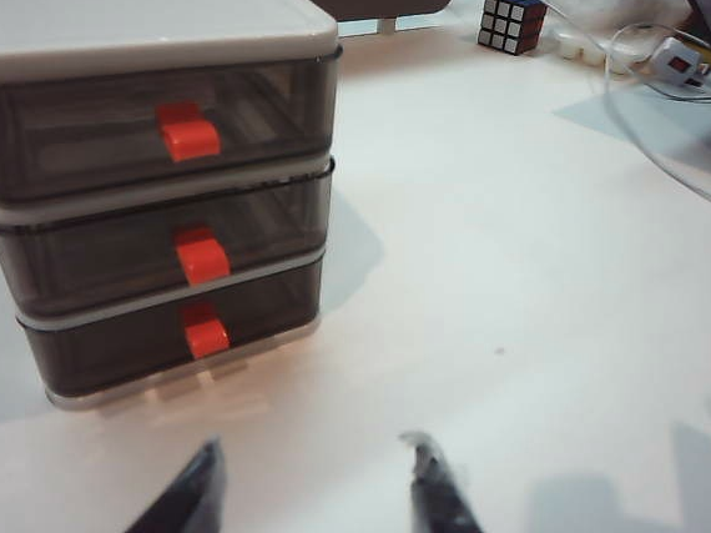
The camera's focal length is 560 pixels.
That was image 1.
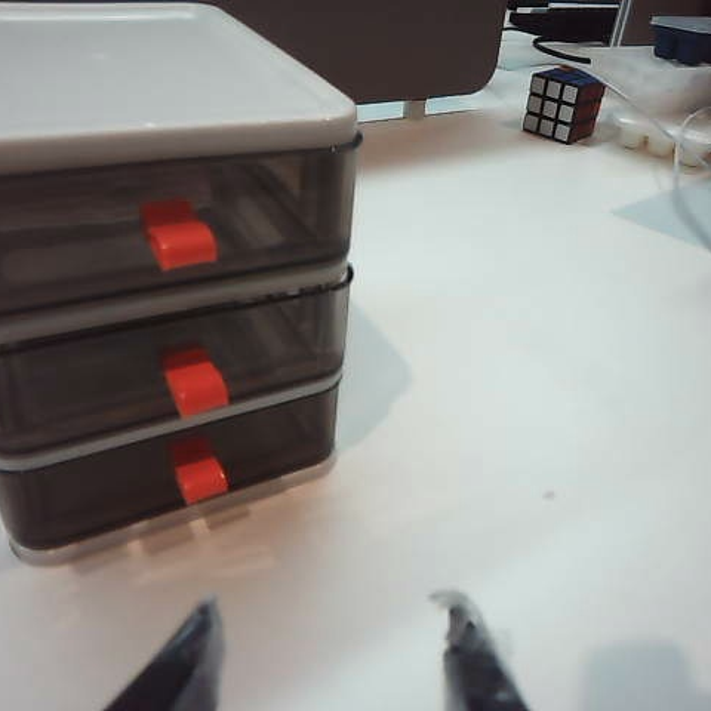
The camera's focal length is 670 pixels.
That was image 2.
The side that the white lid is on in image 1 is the left.
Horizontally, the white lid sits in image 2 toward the left.
